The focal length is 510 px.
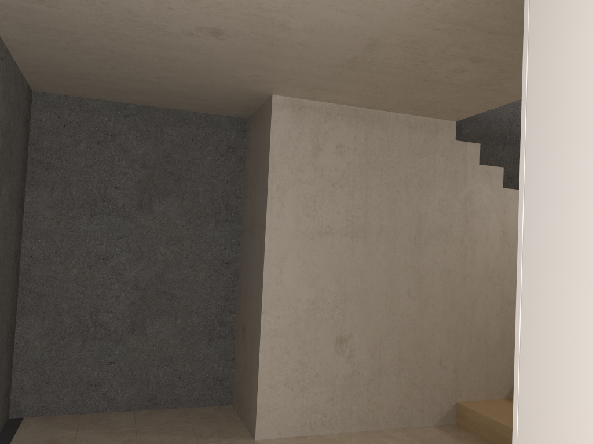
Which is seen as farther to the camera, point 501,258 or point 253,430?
point 501,258

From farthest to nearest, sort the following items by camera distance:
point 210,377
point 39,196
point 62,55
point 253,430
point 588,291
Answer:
1. point 210,377
2. point 39,196
3. point 253,430
4. point 62,55
5. point 588,291

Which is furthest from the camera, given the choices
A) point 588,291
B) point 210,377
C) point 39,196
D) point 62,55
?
point 210,377

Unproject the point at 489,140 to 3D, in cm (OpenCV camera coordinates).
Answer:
(202, -86, 538)

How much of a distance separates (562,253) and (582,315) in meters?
0.17

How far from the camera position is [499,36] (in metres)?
2.58

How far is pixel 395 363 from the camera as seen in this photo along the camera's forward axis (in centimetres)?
404

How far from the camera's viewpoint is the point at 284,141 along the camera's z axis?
3791mm

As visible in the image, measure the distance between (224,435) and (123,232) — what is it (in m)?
1.77

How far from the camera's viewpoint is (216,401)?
4370 millimetres

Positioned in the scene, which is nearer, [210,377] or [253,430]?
[253,430]

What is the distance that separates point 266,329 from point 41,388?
5.97 ft

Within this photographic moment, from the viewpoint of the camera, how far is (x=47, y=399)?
3947 millimetres

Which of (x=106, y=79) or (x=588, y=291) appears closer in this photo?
(x=588, y=291)

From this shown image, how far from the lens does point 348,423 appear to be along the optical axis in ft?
12.8

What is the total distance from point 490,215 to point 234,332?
2.41m

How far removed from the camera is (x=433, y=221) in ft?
13.7

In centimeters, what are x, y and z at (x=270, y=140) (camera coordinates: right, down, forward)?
(-19, -59, 376)

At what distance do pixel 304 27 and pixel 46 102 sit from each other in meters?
2.45

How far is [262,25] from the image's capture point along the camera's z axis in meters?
2.58

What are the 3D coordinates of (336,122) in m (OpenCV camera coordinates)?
(0.31, -0.76, 3.93)

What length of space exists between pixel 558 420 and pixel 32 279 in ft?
12.3

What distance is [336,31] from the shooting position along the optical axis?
8.57 feet
